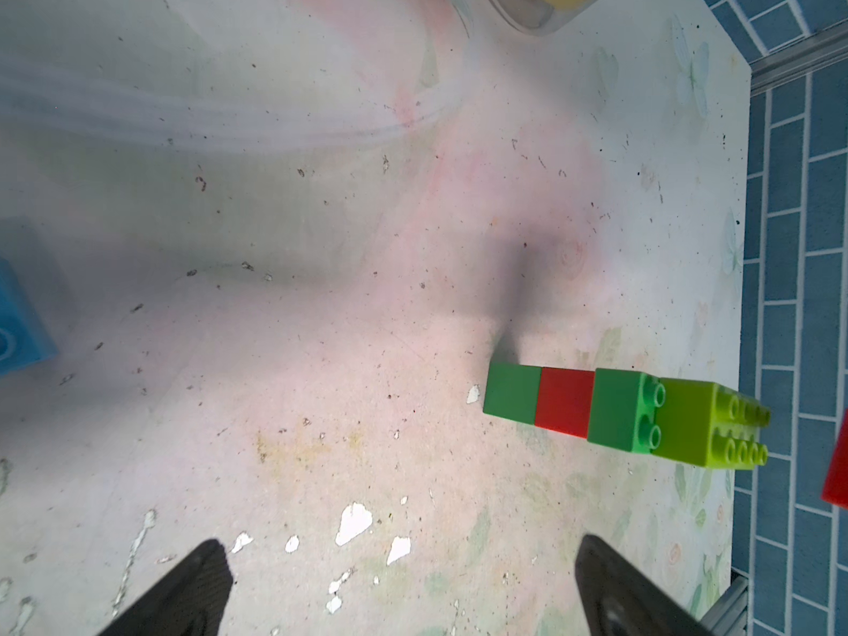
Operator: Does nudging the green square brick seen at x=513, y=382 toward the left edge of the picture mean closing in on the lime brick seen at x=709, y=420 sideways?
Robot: No.
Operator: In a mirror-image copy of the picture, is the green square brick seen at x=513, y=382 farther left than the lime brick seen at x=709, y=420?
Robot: No.
